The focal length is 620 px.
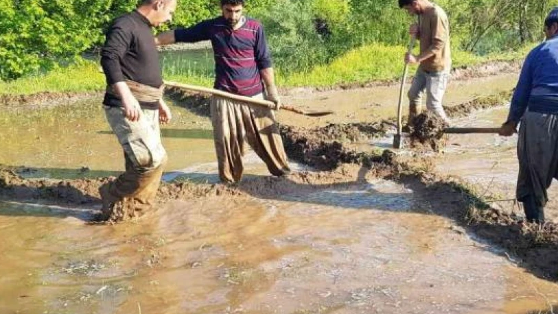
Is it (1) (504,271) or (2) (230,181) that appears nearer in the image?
(1) (504,271)

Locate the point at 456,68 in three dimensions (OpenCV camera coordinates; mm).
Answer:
(4194, -2105, 14466)

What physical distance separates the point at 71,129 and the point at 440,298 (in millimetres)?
7149

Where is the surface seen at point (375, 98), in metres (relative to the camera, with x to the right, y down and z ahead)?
(1.88, -1.14, 11.94)

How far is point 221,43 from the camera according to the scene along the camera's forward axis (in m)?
5.96

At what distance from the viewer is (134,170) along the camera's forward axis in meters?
5.28

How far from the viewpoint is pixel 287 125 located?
9.34 meters

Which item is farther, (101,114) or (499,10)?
(499,10)

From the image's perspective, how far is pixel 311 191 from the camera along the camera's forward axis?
6286 millimetres

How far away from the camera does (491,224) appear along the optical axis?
16.6 ft

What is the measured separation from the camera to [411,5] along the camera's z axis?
22.8 feet

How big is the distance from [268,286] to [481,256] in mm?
1669

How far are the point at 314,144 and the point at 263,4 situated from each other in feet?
81.1

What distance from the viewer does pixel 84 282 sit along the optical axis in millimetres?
4365

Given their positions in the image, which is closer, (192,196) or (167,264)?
(167,264)

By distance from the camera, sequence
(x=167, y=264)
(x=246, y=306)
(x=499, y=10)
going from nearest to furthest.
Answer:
(x=246, y=306), (x=167, y=264), (x=499, y=10)

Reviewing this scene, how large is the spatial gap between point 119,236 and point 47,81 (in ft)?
32.6

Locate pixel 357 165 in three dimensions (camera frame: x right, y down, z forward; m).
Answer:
(0.89, 0.10, 7.02)

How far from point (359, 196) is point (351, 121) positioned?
13.0 feet

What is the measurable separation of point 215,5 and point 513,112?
2677 centimetres

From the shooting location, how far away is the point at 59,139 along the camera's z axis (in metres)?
9.00

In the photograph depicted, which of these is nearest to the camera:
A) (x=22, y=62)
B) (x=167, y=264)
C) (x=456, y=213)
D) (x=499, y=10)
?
(x=167, y=264)

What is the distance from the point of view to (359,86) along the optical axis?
13081mm
